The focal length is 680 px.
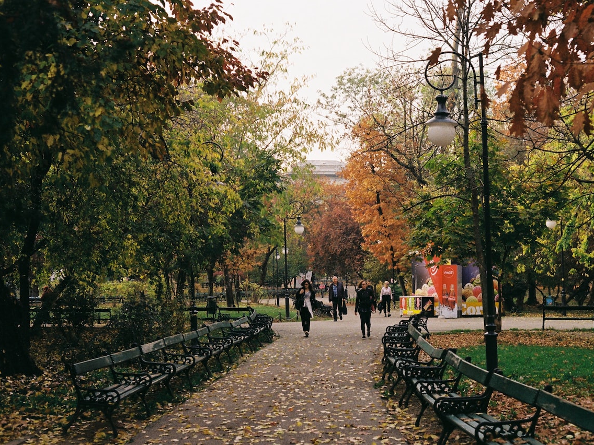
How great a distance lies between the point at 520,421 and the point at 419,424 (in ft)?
8.33

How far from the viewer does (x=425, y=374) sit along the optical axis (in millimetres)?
9606

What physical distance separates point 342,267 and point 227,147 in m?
31.7

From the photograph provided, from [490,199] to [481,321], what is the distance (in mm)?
10744

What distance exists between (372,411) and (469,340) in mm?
9210

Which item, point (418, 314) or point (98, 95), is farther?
point (418, 314)

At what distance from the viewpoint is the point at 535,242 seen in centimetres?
1809

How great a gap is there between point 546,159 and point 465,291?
28.9 ft

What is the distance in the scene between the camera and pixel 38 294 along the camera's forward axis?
5005 centimetres

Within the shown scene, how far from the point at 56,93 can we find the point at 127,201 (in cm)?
702

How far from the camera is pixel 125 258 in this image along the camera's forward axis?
610 inches

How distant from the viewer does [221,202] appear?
70.5ft

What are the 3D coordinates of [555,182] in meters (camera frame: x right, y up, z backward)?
(5.84, 0.91, -15.30)

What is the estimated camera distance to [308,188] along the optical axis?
47.4 meters

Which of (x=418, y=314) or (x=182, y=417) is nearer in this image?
(x=182, y=417)

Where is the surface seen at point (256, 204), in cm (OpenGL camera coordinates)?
(-163, 74, -2783)

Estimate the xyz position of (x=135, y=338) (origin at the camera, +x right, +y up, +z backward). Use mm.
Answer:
(-3541, -2554, -14986)

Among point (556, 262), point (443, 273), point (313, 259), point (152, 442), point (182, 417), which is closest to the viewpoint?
point (152, 442)

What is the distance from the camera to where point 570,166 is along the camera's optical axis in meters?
11.2

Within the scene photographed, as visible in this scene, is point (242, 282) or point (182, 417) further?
point (242, 282)

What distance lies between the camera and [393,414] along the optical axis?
8880 mm

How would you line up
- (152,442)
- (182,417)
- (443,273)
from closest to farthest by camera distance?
(152,442) → (182,417) → (443,273)

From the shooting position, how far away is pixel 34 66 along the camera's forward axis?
26.8 ft
